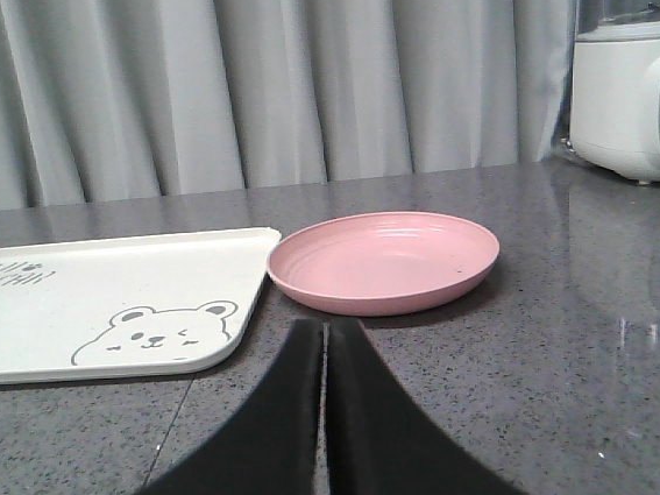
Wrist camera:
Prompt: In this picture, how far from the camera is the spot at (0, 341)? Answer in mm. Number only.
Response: 458

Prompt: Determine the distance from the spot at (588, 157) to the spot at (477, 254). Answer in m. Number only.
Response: 0.346

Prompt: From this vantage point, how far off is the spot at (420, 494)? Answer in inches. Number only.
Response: 2.5

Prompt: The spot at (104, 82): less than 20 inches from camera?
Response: No.

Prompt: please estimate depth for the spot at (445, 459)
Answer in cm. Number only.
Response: 7.2

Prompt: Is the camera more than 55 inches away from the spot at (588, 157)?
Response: No.

